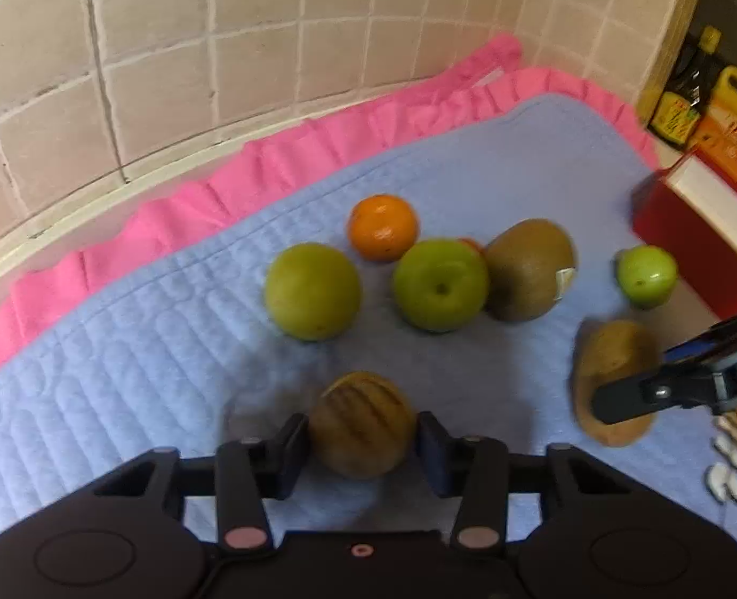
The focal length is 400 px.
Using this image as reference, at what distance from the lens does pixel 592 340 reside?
189 millimetres

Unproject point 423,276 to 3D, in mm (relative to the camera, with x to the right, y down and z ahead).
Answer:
(26, -11, 187)

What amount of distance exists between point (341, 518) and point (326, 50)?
0.327 metres

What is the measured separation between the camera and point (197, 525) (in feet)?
0.401

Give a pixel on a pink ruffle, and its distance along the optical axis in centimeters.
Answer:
[253,167], 25.3 centimeters

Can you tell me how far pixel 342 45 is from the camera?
0.289 metres

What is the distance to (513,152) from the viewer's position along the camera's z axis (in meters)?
0.360

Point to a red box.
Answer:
[701, 231]

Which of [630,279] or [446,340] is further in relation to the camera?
[630,279]

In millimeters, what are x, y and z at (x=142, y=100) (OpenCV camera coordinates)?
(-143, -130, 201)

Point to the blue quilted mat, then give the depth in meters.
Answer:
[466, 167], 0.321 meters

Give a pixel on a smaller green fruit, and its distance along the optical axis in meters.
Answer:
(647, 275), 0.235 meters

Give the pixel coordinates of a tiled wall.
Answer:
(200, 61)

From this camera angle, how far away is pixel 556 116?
0.416 metres

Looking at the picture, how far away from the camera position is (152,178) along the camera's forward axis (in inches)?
9.30

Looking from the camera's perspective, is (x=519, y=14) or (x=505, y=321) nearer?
(x=505, y=321)

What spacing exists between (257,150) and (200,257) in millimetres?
100

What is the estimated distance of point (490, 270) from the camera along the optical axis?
8.10 inches

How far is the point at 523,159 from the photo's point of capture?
356 mm

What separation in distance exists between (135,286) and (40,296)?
0.203 feet

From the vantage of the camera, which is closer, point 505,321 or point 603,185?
point 505,321

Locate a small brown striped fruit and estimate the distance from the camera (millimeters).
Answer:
[361, 424], 125 millimeters

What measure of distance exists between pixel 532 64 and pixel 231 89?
0.434 m
